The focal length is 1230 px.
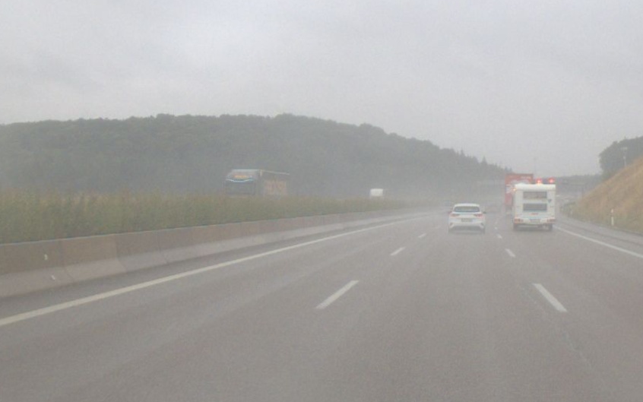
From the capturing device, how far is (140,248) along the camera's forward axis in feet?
89.9

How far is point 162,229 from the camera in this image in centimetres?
3077

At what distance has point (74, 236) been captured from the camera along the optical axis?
25625mm

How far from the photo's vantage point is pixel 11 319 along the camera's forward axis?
16.4 m

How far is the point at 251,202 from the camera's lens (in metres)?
44.0

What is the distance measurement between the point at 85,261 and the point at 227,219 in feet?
54.7

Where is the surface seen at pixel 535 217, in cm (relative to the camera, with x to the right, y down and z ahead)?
(1144, 86, 6503)

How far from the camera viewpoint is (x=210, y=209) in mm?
37332

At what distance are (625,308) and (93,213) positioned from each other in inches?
501

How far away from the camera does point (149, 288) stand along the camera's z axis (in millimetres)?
22163

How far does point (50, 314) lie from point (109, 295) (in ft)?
11.0

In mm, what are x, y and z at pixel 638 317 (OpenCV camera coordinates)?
(4279, 1502, 16268)

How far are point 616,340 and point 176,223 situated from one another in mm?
20675

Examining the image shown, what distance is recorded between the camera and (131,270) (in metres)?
25.9

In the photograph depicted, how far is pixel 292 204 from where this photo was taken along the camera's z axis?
53.4 meters

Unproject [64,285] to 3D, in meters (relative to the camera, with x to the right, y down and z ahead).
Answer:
(-4.32, 1.37, 21.61)

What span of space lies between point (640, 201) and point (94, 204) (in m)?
40.3
